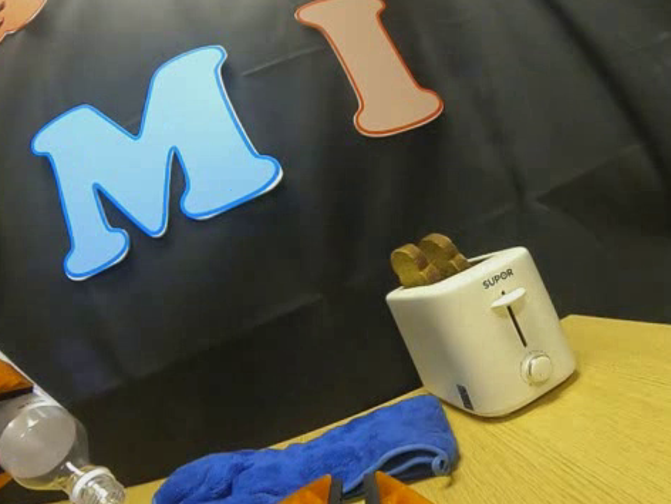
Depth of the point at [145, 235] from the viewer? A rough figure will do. Somewhere near 65 centimeters.
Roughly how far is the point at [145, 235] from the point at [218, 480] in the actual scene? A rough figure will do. It comes to 41 centimeters.
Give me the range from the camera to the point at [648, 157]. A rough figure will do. I'd say 55 centimeters.
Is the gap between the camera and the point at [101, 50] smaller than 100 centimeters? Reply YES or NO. YES
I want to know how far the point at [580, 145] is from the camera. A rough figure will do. Maybe 63 centimeters.
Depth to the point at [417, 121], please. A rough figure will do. The depth is 72 centimeters.
